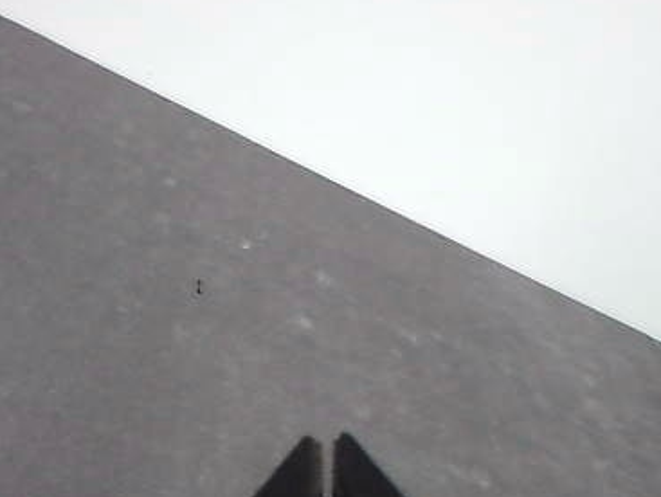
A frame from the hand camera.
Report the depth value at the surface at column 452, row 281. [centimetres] Its depth is about 73.8cm.
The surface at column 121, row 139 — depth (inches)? Depth: 24.7in.
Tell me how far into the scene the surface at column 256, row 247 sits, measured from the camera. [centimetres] Its depth is about 59.7cm.
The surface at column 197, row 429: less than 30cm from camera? Nope.
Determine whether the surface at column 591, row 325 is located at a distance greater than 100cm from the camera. Nope.
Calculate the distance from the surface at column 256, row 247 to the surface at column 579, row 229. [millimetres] The distance is about 380mm.
